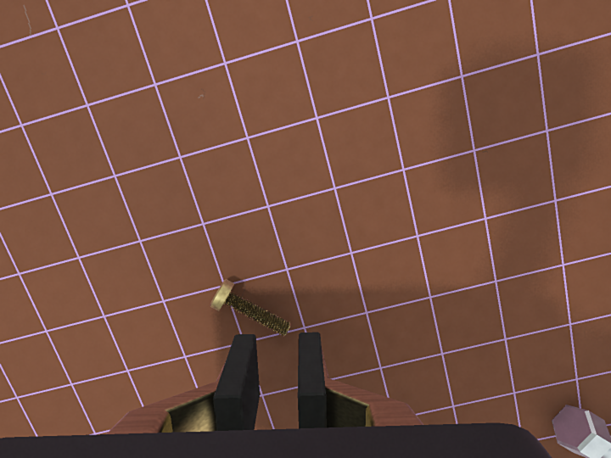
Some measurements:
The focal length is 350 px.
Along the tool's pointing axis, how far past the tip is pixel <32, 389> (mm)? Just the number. 21
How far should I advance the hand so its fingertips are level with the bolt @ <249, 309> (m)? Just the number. 0.011
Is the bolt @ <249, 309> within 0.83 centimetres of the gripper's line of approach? no
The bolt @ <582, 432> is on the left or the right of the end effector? right
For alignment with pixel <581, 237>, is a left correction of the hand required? no
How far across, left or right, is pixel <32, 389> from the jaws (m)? 0.105 to the left
